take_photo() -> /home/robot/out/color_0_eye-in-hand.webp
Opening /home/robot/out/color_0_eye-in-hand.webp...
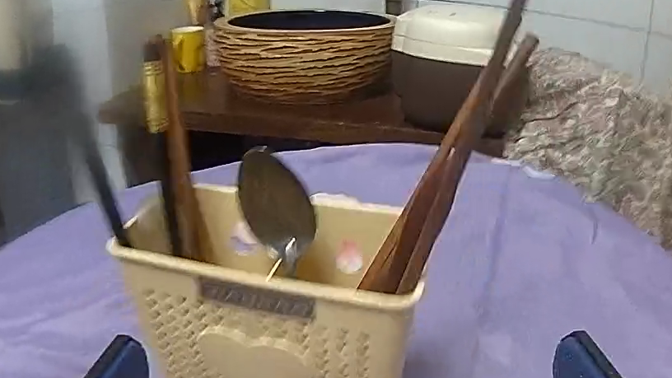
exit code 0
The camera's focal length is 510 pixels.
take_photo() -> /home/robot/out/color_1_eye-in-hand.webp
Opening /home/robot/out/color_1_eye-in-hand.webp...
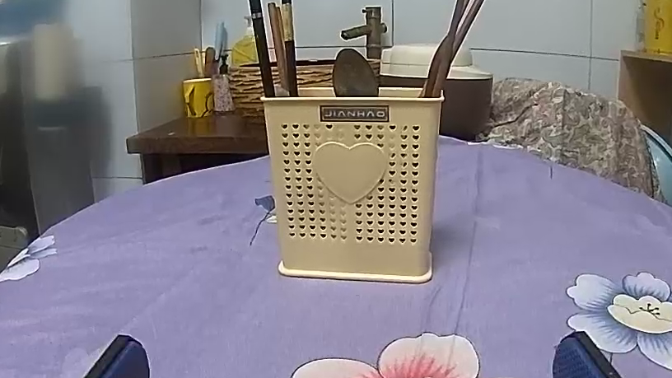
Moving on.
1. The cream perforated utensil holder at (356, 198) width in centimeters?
13.0cm
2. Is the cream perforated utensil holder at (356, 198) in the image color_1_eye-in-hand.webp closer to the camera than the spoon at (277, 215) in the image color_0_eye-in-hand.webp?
Nope
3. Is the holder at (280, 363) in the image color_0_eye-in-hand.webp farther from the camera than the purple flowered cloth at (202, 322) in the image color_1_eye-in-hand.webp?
Nope
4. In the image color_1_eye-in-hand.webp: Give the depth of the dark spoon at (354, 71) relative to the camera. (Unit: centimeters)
40.9cm
